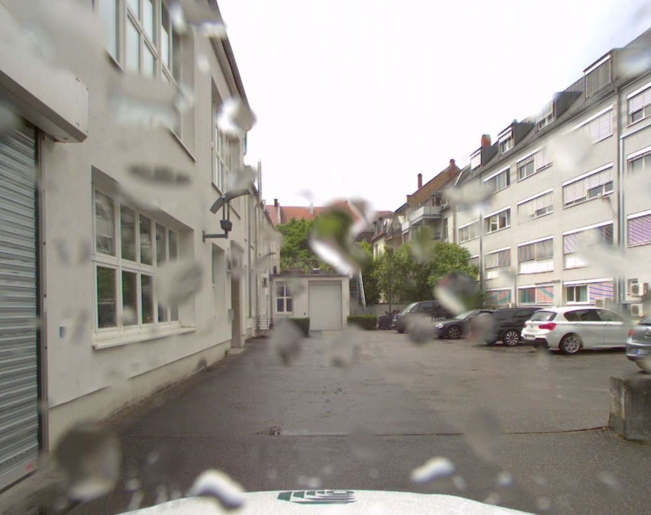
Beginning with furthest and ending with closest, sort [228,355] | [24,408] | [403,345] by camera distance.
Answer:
[403,345] > [228,355] > [24,408]

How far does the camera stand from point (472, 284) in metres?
42.7

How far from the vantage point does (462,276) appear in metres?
37.8

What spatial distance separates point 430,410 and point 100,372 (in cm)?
427

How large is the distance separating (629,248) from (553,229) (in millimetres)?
6594

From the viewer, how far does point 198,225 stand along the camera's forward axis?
35.2 feet

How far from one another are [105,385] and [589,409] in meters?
6.29

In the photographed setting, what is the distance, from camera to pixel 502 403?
21.9 ft

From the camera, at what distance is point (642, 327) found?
399 inches

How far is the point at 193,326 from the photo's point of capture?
1014 centimetres

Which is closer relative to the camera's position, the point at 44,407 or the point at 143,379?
the point at 44,407

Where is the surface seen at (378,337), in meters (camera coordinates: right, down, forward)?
(2.42, 3.73, 21.63)

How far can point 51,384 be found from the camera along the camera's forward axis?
4459 millimetres

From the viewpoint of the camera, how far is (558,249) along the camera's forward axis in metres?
30.7

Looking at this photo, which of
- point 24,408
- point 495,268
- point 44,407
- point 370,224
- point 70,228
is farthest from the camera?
point 370,224

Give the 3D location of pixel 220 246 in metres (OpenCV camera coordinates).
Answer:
(-2.99, -0.26, 13.13)

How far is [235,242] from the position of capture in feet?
49.8

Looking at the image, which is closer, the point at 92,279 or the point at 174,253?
the point at 92,279

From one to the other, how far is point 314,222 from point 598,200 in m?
41.1

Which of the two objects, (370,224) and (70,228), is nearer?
(70,228)

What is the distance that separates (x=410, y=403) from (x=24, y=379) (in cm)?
478

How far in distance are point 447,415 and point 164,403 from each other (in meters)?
4.09

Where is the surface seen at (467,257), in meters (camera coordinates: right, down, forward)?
(12.12, 0.21, 40.80)
